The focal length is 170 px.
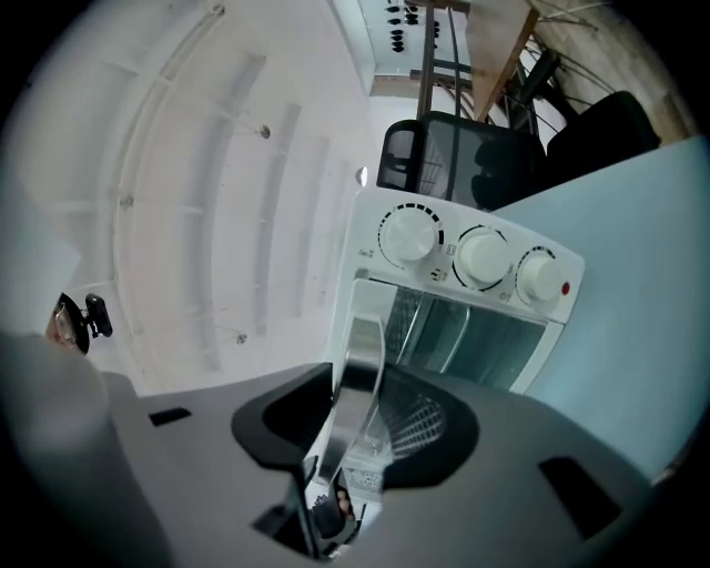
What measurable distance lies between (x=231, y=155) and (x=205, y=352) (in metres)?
3.234

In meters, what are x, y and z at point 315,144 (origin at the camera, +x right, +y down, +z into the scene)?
(-0.976, -3.404, 3.456)

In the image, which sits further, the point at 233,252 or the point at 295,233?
the point at 295,233

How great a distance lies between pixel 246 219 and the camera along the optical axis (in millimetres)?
2620

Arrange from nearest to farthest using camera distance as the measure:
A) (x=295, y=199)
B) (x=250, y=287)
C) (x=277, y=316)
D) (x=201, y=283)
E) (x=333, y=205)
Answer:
(x=201, y=283), (x=250, y=287), (x=295, y=199), (x=277, y=316), (x=333, y=205)

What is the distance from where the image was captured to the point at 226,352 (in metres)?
2.646

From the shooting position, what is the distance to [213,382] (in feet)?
7.184

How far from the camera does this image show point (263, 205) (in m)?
2.873

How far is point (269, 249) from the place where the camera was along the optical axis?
3341mm

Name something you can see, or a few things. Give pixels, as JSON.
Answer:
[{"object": "chrome handle", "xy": [361, 382]}]

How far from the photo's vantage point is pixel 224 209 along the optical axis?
206.1 centimetres

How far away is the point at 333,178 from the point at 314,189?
87.1cm

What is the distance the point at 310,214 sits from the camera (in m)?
4.145

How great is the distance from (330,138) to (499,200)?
4916 millimetres

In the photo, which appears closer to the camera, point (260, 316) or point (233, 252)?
point (233, 252)

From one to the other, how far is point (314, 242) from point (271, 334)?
2756 mm

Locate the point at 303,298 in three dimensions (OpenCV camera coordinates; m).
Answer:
(-1.545, 0.550, 4.905)

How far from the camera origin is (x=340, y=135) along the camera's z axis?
11.856 ft
